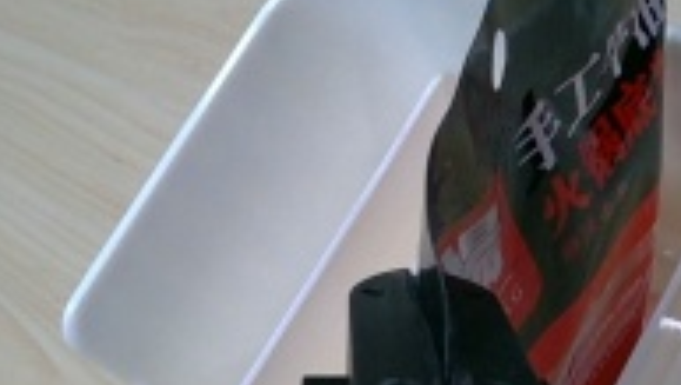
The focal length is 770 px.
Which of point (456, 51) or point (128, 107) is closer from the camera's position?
point (456, 51)

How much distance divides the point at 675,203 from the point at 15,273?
0.867ft

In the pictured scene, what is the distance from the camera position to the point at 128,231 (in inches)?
7.49

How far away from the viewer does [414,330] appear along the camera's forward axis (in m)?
0.09

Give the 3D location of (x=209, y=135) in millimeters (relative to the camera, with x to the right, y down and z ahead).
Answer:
(-33, -14, 200)

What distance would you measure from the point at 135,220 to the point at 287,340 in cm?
4.9

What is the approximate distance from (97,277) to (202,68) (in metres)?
0.17

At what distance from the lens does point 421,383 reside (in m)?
0.08

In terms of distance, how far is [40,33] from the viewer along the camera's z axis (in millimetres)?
397

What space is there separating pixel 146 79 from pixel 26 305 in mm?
113

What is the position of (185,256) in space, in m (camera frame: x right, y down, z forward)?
(-0.041, 0.017, 0.202)

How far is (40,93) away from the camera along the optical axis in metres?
0.38

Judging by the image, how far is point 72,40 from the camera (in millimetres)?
385

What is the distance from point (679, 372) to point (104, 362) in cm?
15.8

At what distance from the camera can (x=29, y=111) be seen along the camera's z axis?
373 millimetres

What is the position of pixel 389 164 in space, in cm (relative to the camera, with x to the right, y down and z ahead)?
(1.3, -0.7, 20.9)

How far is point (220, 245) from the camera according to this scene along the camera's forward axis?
208mm

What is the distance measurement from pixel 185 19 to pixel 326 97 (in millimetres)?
164

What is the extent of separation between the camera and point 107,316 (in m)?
0.19
